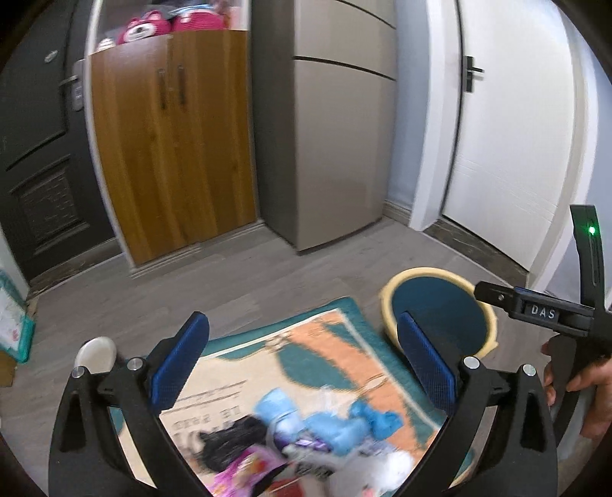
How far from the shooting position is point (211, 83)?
24.47 inches

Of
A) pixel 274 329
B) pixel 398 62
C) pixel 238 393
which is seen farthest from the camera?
pixel 398 62

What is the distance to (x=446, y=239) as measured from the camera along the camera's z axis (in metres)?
1.098

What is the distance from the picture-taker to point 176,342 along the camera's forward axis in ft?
0.257

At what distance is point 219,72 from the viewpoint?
0.614 meters

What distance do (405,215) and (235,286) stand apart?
0.934m

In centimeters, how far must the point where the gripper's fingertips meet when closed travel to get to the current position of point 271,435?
20.2

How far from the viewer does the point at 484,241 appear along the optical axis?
108.4 cm

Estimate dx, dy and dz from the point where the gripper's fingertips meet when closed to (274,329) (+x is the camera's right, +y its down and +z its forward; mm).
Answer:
(-51, 107, 273)

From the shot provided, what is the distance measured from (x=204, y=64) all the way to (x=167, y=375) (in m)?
0.892

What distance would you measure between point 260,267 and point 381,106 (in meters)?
0.857

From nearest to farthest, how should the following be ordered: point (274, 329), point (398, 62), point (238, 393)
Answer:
1. point (238, 393)
2. point (274, 329)
3. point (398, 62)

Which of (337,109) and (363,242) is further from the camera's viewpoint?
(363,242)

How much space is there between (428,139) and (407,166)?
0.198 metres

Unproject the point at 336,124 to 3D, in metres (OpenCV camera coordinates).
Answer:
(0.117, -0.453, 0.749)

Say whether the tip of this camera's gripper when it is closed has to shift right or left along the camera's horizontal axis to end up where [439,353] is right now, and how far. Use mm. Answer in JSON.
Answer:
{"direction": "right", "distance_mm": 51}

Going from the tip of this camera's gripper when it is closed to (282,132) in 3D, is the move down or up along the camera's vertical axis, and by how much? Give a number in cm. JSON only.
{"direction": "up", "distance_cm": 44.7}

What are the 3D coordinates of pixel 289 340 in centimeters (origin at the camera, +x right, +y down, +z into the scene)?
(-2.4, 15.5, 38.8)

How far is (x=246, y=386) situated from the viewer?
315mm

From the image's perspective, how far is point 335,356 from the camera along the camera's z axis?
14.17 inches

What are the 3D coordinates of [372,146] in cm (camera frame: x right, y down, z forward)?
(30.0, -45.1, 91.7)

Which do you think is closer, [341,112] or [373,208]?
[341,112]

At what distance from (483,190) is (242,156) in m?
1.268

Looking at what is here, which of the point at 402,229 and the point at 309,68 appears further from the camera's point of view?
the point at 402,229

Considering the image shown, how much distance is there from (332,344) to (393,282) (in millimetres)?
185

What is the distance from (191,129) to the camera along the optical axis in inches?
26.61

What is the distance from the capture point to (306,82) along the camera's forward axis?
1.982ft
